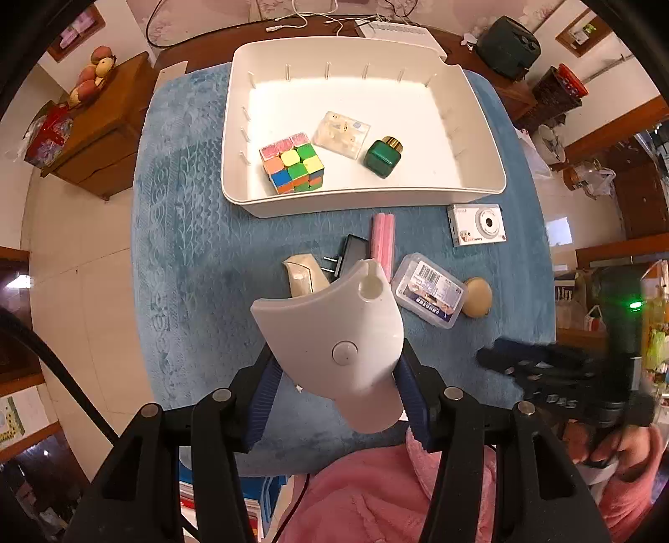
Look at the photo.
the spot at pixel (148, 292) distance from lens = 272mm
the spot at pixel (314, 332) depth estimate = 95mm
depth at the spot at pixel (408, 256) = 294mm
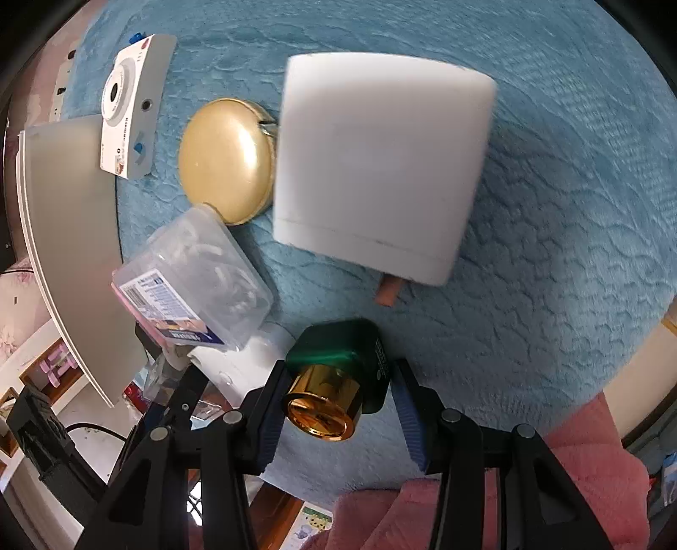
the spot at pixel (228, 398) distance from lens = 164mm
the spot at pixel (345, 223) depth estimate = 63mm
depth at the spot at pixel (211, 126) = 72mm
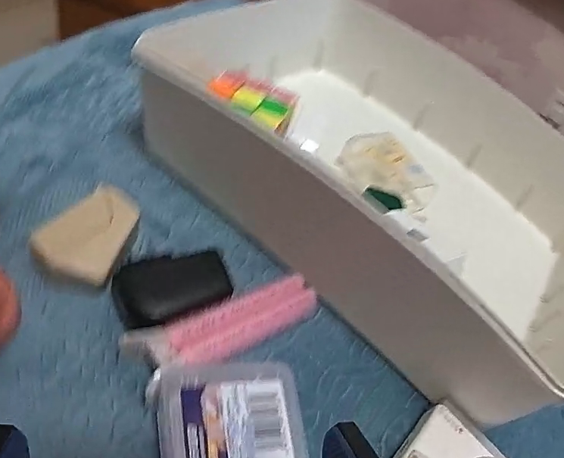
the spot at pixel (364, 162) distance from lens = 339mm
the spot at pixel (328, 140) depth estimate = 377mm
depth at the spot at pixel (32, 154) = 290mm
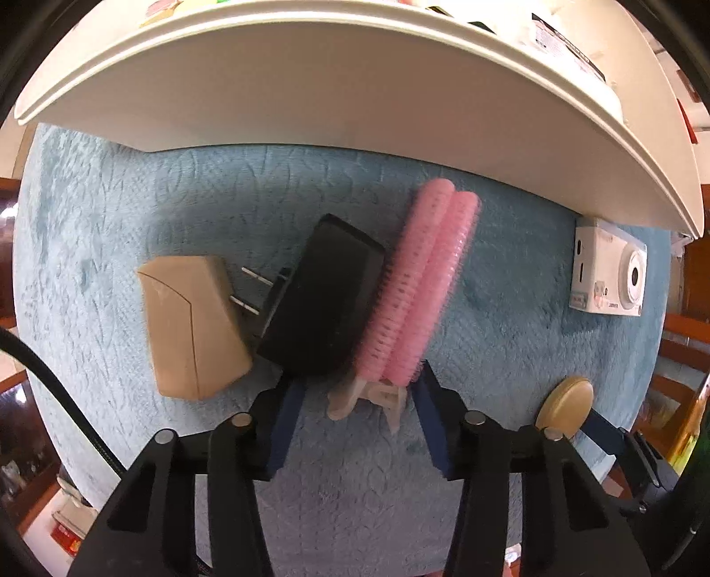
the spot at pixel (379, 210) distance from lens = 112mm
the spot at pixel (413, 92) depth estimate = 52mm
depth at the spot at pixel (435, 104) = 55mm
